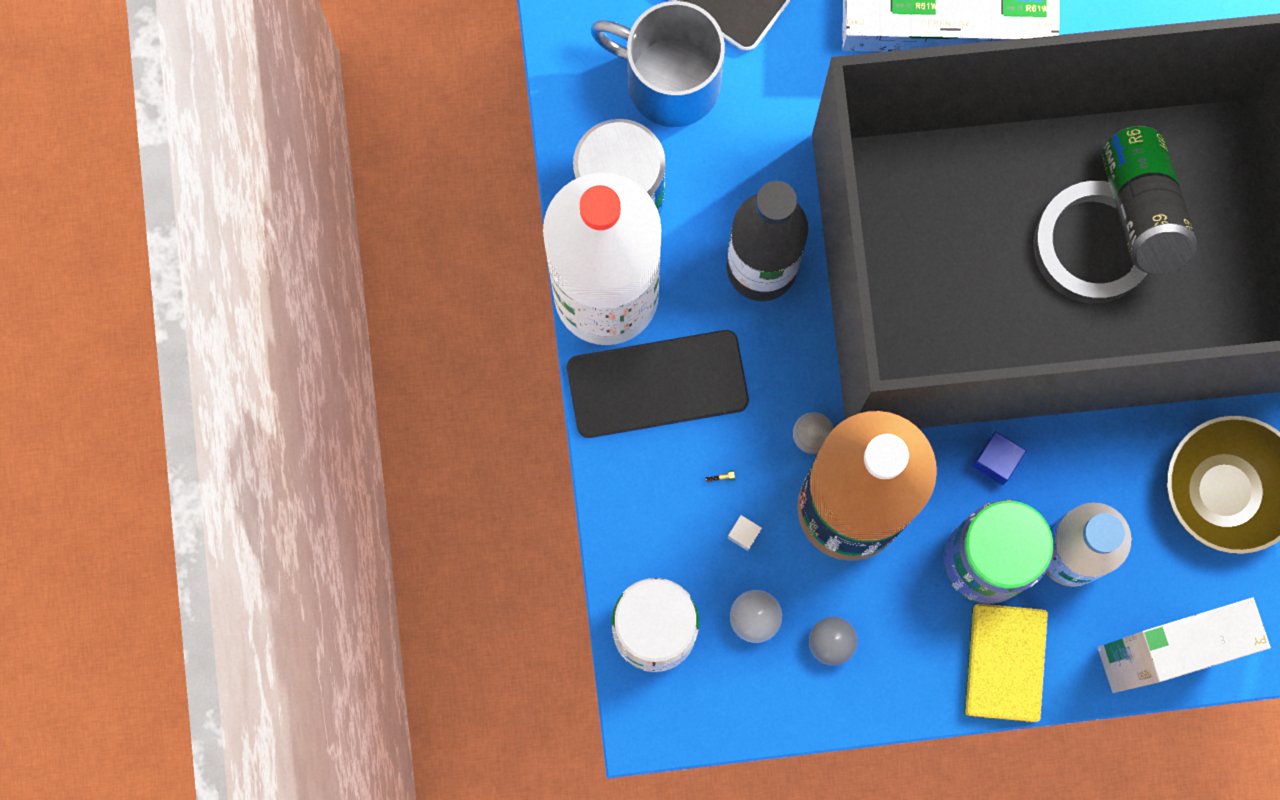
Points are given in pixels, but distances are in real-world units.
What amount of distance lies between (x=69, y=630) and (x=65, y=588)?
0.167ft

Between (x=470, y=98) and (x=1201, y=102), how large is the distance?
1196 mm

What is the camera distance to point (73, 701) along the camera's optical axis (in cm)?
294.7

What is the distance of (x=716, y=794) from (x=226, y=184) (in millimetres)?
1258

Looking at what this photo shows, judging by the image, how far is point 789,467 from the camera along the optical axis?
6.733ft

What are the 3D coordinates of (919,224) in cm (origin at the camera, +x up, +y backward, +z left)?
(14.8, -208.3, -23.6)

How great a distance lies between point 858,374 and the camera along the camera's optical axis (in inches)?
75.39

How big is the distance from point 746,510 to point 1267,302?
1.548ft

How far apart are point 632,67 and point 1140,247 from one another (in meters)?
0.433

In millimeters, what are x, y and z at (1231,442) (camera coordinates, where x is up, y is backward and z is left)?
(-35, -2043, -489)

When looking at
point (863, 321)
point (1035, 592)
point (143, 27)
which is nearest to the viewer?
point (143, 27)

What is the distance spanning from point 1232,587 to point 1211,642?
8.09 inches

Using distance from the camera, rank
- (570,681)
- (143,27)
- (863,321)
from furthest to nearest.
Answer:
(570,681)
(863,321)
(143,27)

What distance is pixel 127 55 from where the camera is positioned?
3076 millimetres

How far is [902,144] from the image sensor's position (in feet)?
6.870

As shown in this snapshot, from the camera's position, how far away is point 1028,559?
190.7 centimetres

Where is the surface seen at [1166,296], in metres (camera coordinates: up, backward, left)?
(0.087, -2.072, -0.442)

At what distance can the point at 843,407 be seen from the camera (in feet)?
6.760

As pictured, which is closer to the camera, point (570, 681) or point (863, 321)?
point (863, 321)

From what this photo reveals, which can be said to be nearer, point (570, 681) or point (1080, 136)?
point (1080, 136)

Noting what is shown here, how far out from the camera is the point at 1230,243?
81.88 inches

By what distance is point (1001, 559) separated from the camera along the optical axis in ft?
6.257

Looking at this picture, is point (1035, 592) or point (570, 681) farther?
point (570, 681)
